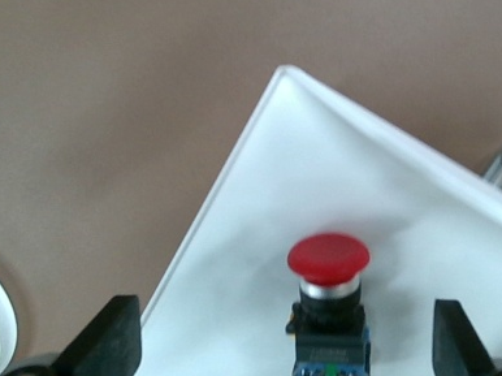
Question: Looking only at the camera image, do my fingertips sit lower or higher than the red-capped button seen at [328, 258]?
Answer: The fingertips are lower in the camera image.

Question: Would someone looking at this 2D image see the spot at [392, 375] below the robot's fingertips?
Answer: Yes.

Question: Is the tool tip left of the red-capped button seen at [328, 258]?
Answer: yes

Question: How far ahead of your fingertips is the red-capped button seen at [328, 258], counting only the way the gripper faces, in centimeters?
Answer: Roughly 7 cm ahead of the tips.

